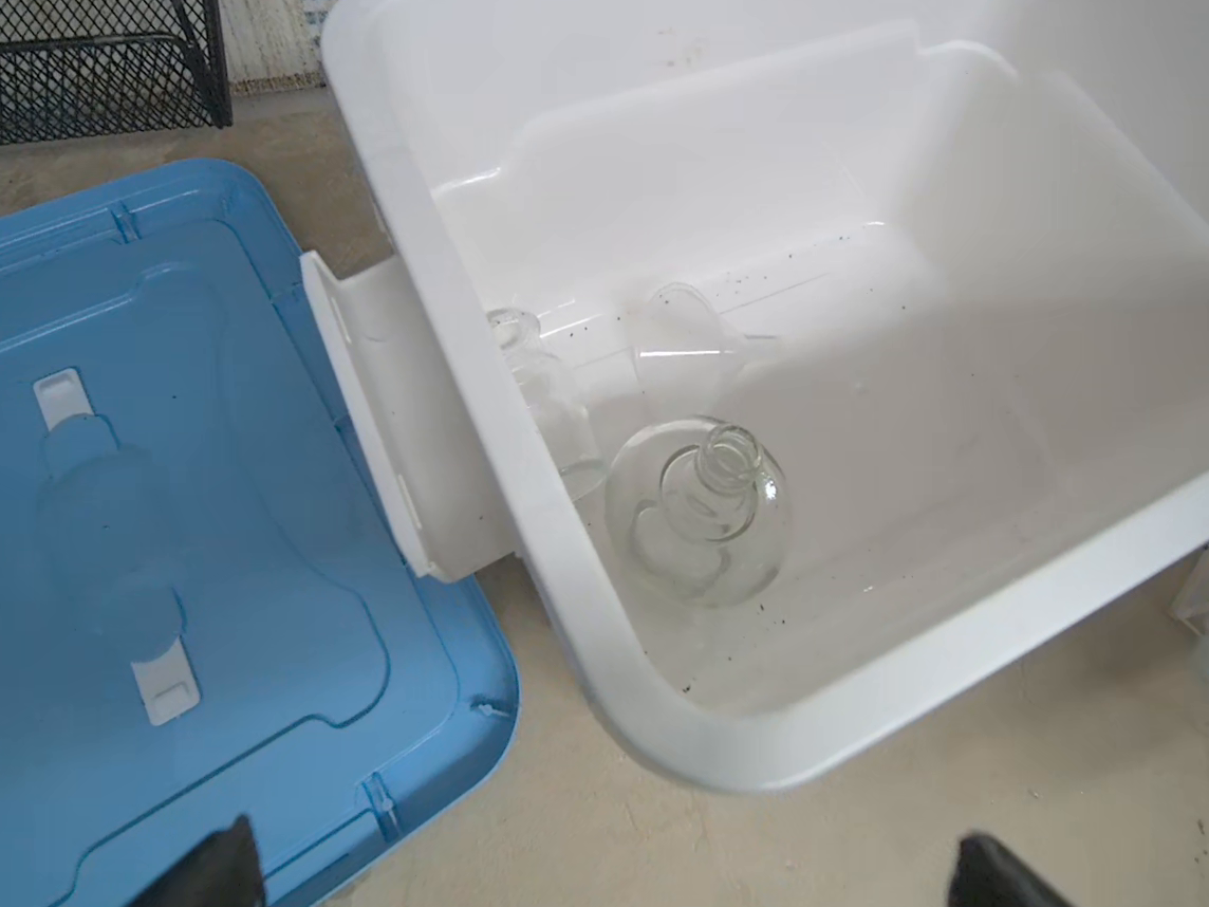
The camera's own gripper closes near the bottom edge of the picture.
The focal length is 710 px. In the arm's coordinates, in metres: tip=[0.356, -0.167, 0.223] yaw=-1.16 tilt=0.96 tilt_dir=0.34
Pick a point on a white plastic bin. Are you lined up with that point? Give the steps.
White plastic bin: pixel (934, 110)
Spot straight below the gripper: (542, 876)
Error right in the image ~ 0.185 m
Error up in the image ~ 0.321 m
Image right, in the arm's axes = (cos(yaw), sin(yaw)) = (cos(-1.16), sin(-1.16)) = (0.399, -0.917)
Image up, in the arm's axes = (-sin(yaw), cos(yaw)) = (0.917, 0.399)
Move = error right * image right + error up * image up = 0.185 * (0.399, -0.917) + 0.321 * (0.917, 0.399) = (0.368, -0.042) m
Goal = tip + move = (0.356, -0.167) + (0.368, -0.042) = (0.724, -0.209) m
Length of the move = sqrt(0.368**2 + (-0.042)**2) = 0.370 m
Lined up (within 0.02 m)? 0.370 >= 0.02, so no
